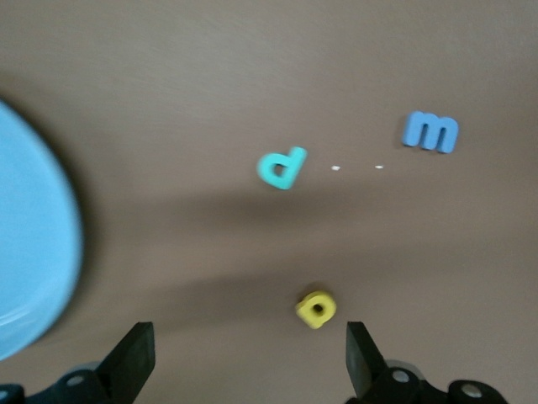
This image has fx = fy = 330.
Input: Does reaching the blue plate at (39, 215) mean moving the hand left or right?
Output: Left.
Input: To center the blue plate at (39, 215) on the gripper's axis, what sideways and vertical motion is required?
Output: It's 0.141 m to the left and 0.052 m up in the gripper's frame.
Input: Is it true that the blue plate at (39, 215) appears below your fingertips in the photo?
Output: No.
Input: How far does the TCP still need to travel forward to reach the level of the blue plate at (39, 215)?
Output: Still 0.051 m.
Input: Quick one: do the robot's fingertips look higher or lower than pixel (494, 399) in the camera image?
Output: The robot's fingertips are higher in the camera image.
